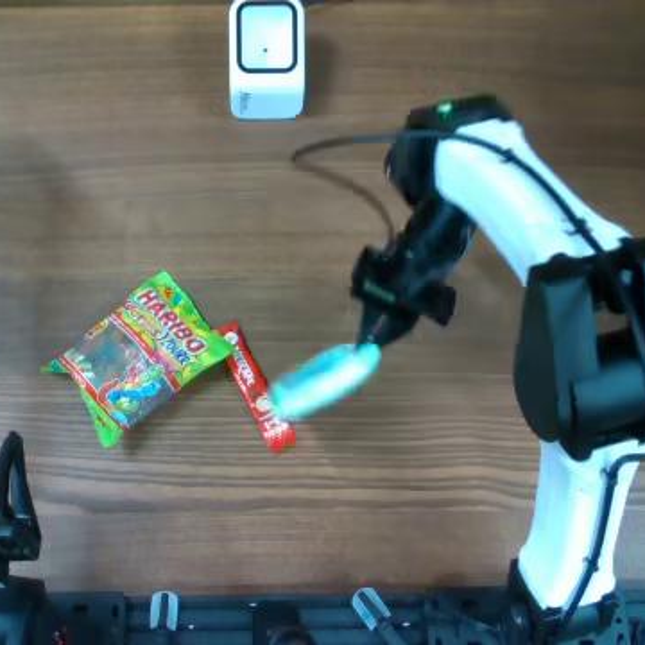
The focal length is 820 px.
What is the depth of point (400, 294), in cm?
75.6
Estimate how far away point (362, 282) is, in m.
0.760
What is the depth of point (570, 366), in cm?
51.0
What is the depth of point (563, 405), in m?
0.515
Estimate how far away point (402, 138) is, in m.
0.682
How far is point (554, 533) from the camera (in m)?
0.622
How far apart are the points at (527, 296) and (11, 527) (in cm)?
37.0
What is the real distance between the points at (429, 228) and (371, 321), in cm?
10.6
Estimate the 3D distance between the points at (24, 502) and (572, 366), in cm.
38.3
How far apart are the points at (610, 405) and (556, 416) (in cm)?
3.5
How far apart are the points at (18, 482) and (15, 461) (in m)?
0.016
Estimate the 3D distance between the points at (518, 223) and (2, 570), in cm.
42.7
